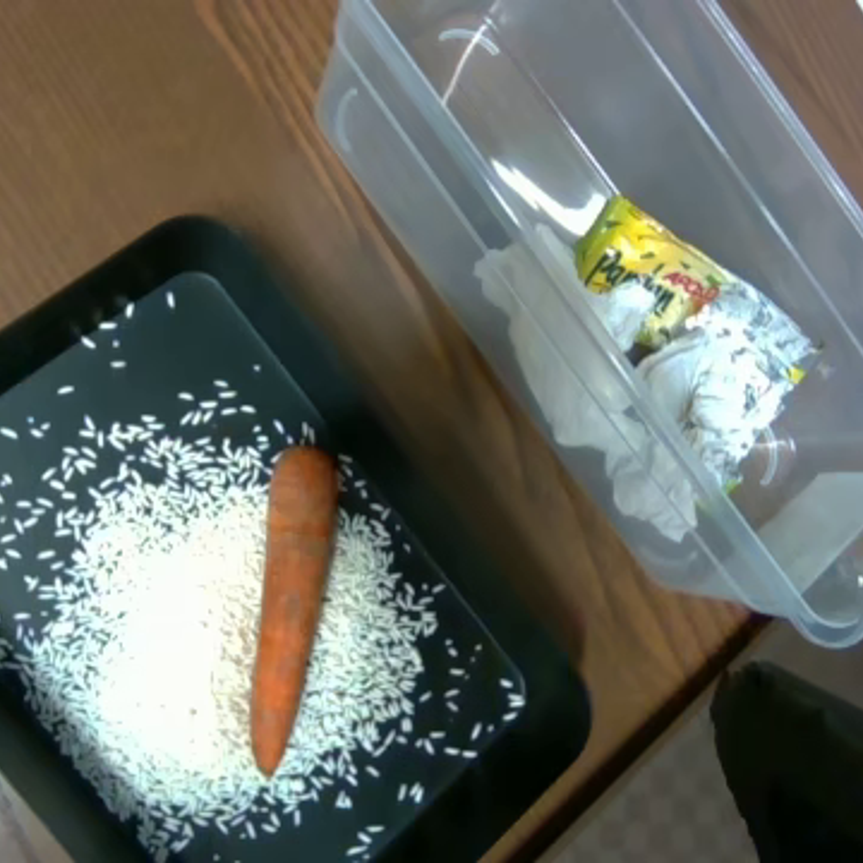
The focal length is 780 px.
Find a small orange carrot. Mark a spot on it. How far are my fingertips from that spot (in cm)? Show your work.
Where the fingertips would meet: at (334, 709), depth ≈ 9.5 cm
Small orange carrot: at (303, 490), depth ≈ 31.1 cm
Forward = object depth - fingertip depth = 31.1 - 9.5 = 21.6 cm
Right of the fingertips ≈ -1.5 cm
Down from the fingertips ≈ -1.1 cm
Total distance = sqrt(forward^2 + right^2 + down^2) = sqrt(21.6^2 + (-1.5)^2 + (-1.1)^2) = 21.7 cm
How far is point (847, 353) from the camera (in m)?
0.344
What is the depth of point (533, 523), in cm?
36.5
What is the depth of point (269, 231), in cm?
35.0
